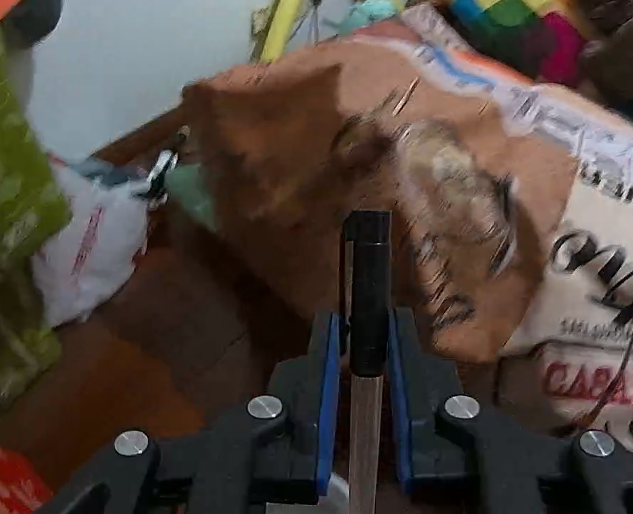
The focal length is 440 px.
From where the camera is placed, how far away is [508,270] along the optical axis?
397 millimetres

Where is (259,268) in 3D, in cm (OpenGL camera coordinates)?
(-7.7, -1.6, -58.9)

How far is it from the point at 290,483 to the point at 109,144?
1.175m

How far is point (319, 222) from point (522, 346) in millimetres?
243

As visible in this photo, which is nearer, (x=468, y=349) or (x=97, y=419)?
(x=468, y=349)

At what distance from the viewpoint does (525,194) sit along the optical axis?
402 millimetres

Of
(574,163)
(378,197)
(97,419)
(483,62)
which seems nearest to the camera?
(378,197)

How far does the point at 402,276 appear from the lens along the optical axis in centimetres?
40.4

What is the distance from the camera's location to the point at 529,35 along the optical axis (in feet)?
2.280

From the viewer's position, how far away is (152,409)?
723 millimetres

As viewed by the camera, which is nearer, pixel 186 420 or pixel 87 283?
pixel 186 420

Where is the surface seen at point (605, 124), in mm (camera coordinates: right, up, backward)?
(415, 185, -509)

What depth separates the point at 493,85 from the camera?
52.4 centimetres

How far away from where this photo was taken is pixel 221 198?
57.8 centimetres

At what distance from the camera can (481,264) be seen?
0.399m

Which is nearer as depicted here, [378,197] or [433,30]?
[378,197]

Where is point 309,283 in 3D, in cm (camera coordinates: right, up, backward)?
(-0.9, -3.1, -51.9)

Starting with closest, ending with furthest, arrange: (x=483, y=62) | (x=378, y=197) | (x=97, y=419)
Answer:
(x=378, y=197)
(x=483, y=62)
(x=97, y=419)

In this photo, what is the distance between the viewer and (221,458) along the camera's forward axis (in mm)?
71

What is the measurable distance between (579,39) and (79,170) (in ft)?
3.683

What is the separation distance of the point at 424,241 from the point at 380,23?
0.468 metres

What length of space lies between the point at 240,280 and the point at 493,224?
60.8 cm

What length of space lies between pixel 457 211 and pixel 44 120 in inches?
37.65
